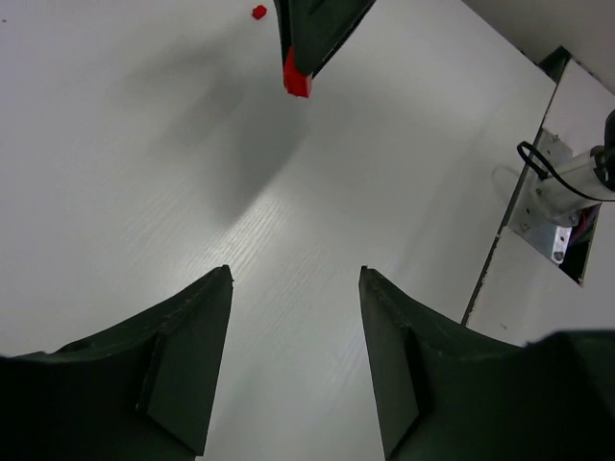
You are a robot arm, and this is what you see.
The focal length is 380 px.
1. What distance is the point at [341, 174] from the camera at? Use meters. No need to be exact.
roughly 0.41 m
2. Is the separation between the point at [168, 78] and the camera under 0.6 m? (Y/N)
Y
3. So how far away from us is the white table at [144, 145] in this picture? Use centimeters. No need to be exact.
roughly 35 cm
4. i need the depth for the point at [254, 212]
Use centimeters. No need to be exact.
roughly 37 cm
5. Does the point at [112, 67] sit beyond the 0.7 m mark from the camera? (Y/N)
N
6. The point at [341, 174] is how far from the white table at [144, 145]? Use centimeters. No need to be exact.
roughly 20 cm
